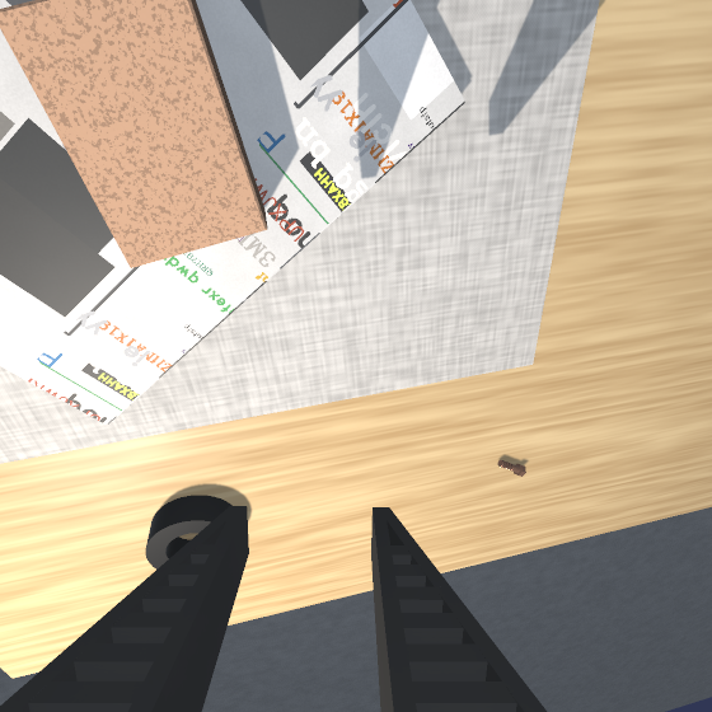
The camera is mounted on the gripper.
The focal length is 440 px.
So how far away from us is the bolt @ (511, 467) in this picture, in cm? Round it.
31 cm
Which of these two is further from the camera: the box @ (141, 118), point (45, 224)?
Point (45, 224)
distance from camera to point (561, 327), in cm? Round it.
26 cm
Estimate the true distance between the box @ (141, 118) and the book @ (307, 157). I need it in cm. Round it.
6 cm
Kindly provide the distance between point (102, 177) and the bolt @ (511, 467). I need it in cm. Round it.
29 cm
